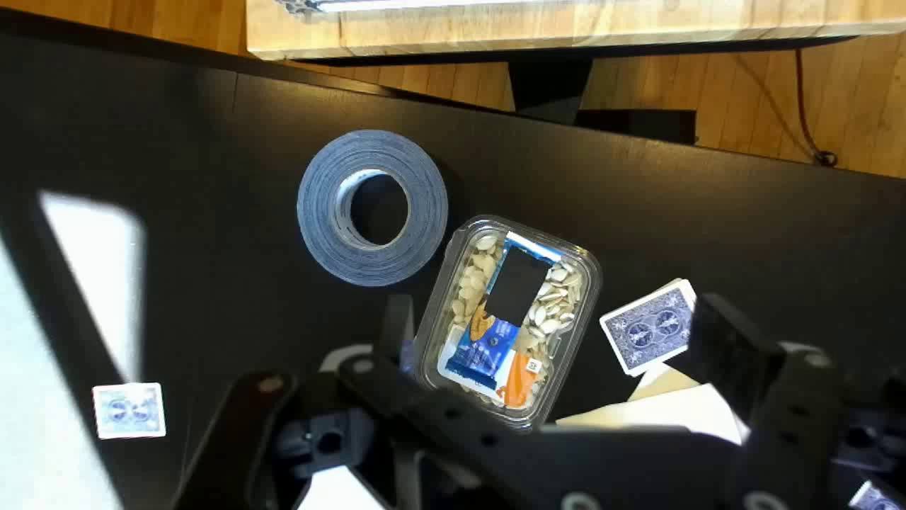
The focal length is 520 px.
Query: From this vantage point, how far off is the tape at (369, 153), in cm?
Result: Roughly 51.3 centimetres.
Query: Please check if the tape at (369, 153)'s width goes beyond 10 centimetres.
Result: Yes.
